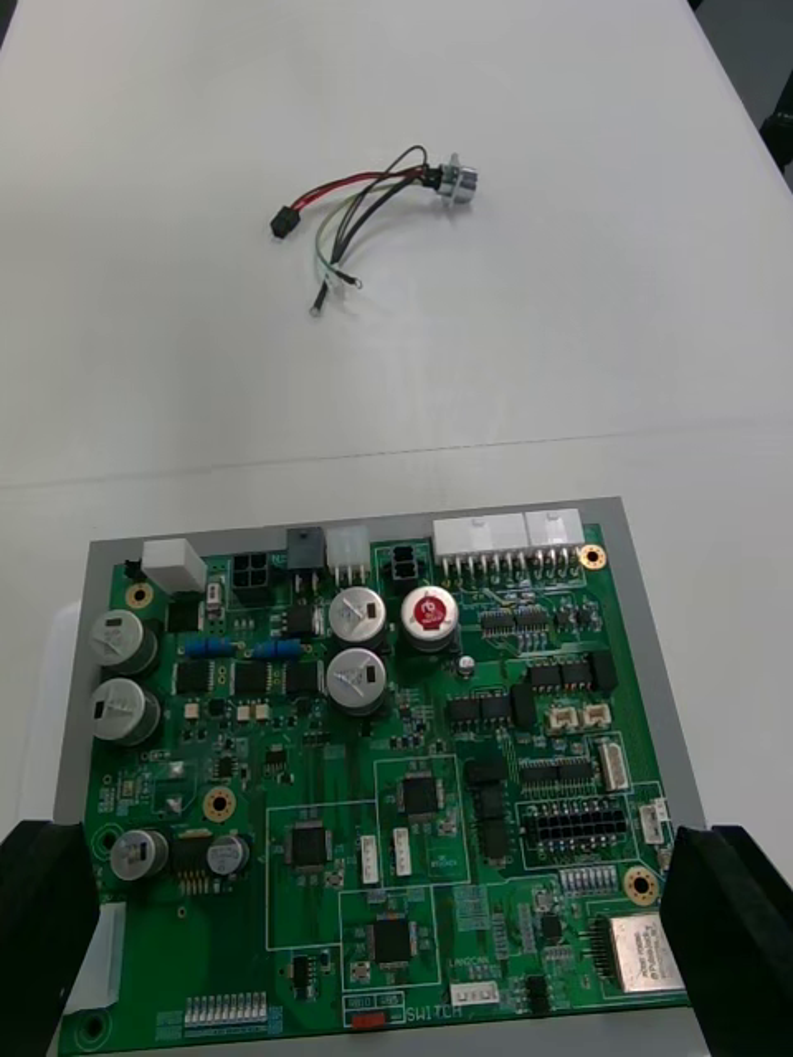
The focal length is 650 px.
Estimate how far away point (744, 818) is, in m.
0.309
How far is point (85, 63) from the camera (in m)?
0.663
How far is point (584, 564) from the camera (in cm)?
22.3
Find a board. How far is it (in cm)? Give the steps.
Location: (521, 864)
Edges: (86, 811), (656, 763)
Size in the image = √((656 − 86)² + (811 − 763)²) = 572 px
True size ≈ 17.4 cm
Depth = focal length × true size / size in the image = 650 × 17.4 / 572 = 19.8 cm
